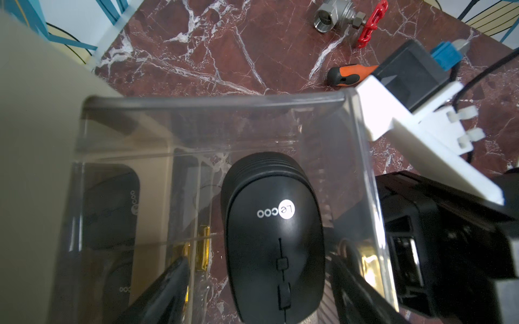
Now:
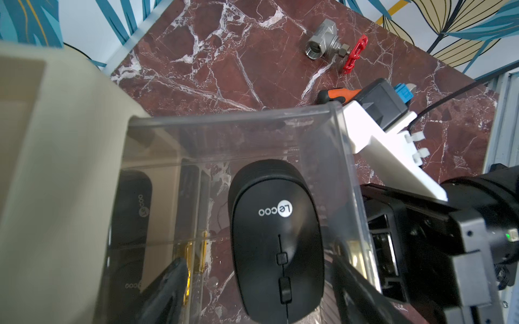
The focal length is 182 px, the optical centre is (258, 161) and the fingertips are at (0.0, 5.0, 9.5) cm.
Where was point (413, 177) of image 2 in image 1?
[451, 170]
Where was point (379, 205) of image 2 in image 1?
[402, 203]
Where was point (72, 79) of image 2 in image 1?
out of view
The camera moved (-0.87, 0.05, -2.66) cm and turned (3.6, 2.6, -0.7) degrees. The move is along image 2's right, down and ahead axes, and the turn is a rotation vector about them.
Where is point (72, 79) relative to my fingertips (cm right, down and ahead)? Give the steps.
In image 1: out of view, so can't triangulate
Estimated depth ≈ 7.8 cm
Right of the camera ≈ -8.0 cm
Down from the camera ≈ -3.3 cm
Offset = (right, down, depth) − fingertips = (-8.0, -3.3, 7.8) − (0.0, 5.0, 9.5) = (-8.0, -8.3, -1.7) cm
Between the fingers? no
